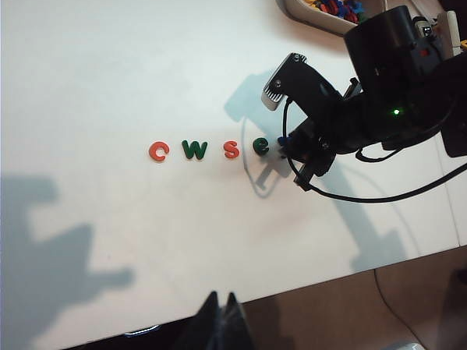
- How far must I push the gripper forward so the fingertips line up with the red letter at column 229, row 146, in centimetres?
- 36.6 centimetres
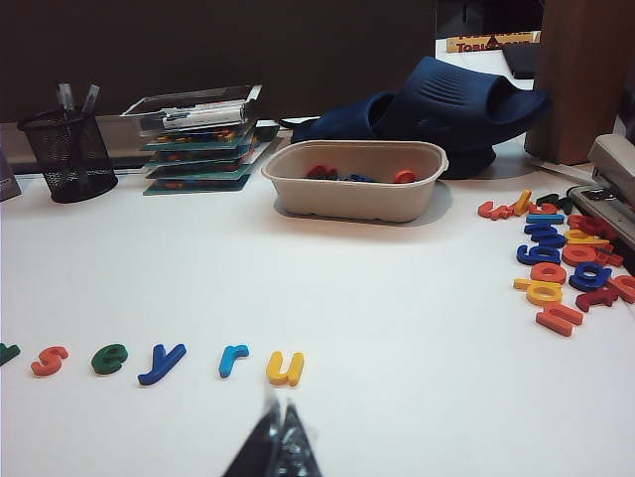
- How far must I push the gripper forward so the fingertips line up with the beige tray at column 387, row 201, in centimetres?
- 32.1 centimetres
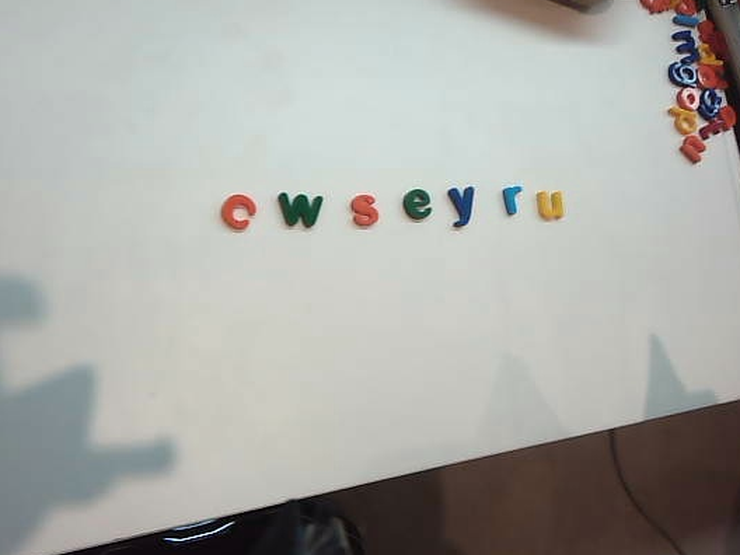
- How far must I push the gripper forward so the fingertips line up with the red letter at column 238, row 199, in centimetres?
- 34.9 centimetres
